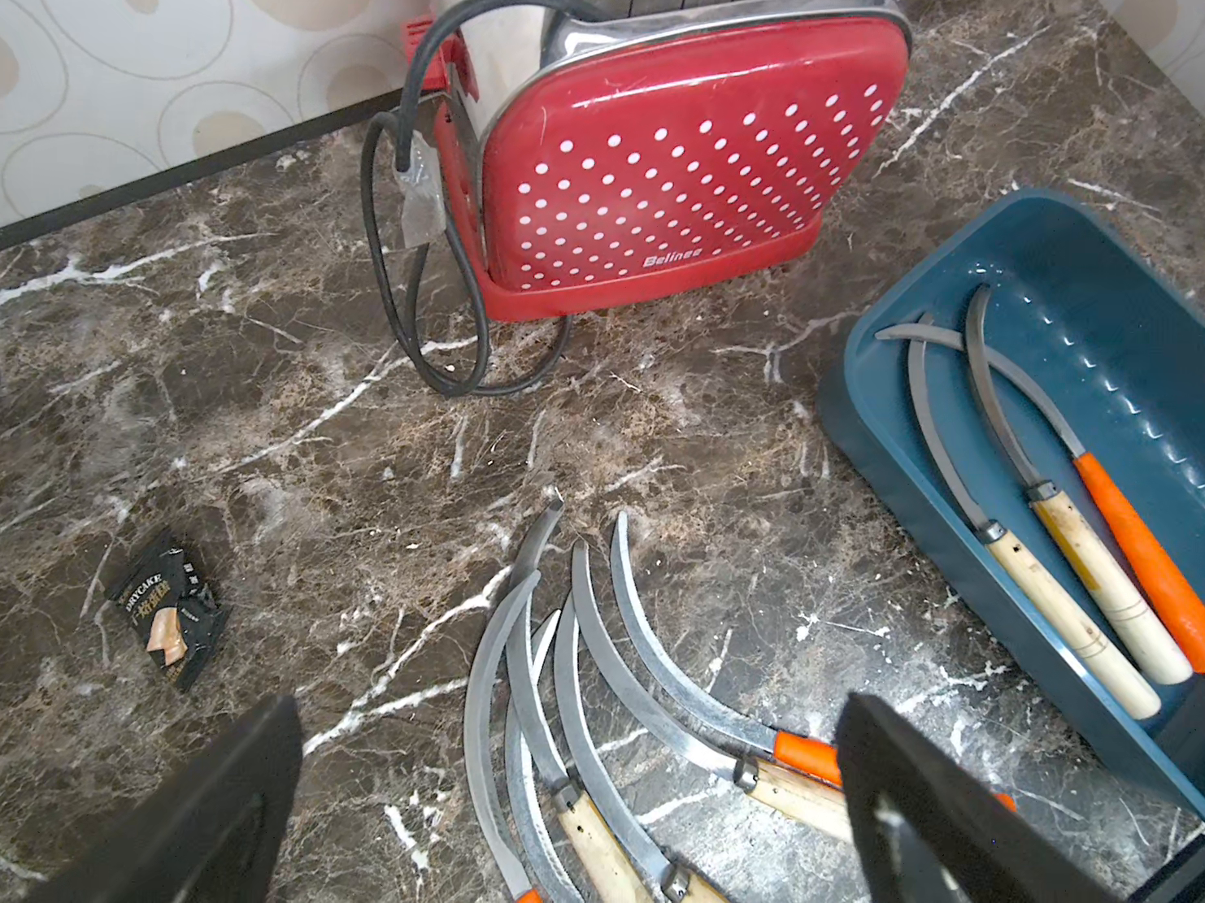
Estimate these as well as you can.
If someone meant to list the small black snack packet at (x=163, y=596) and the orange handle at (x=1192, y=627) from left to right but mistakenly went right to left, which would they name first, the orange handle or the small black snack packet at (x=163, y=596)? The orange handle.
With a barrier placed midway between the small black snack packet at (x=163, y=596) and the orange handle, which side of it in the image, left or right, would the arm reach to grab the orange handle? Right.
